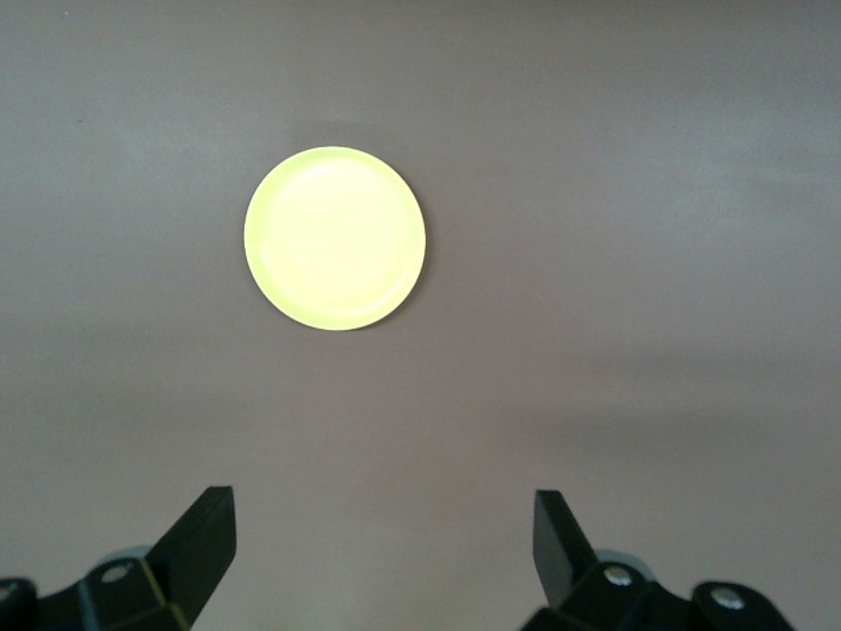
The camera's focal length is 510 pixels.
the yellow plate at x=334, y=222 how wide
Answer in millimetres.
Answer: 185
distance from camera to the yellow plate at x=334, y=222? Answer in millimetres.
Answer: 525
